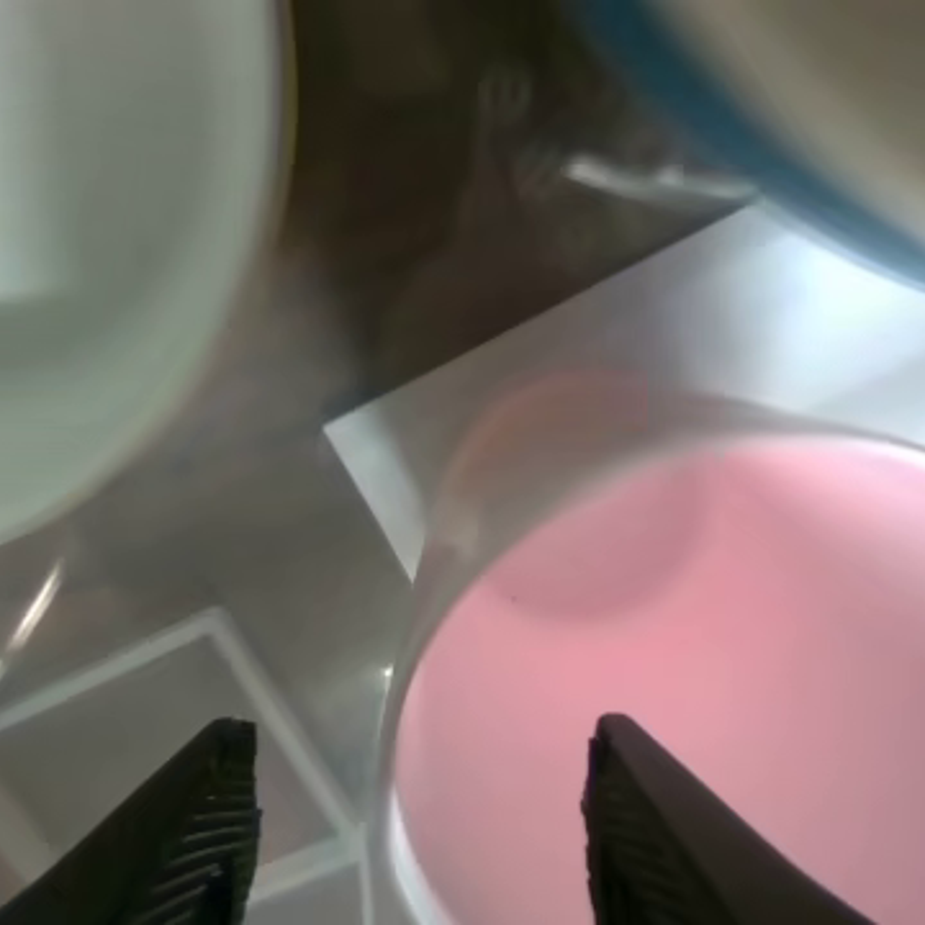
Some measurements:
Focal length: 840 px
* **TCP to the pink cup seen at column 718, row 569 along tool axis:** 7.0 centimeters
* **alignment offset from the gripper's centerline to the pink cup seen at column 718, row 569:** right by 6.4 centimeters and down by 2.0 centimeters
